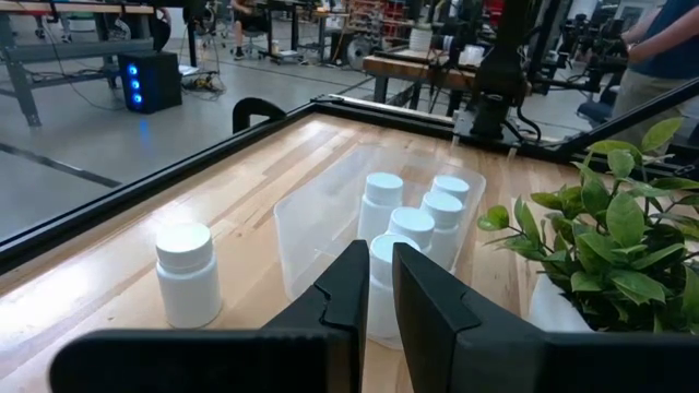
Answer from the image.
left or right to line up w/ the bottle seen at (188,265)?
left

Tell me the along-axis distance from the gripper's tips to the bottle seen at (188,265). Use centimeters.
10.9 centimeters

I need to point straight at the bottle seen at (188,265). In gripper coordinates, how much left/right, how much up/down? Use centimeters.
left: 12.0 centimeters, down: 6.6 centimeters

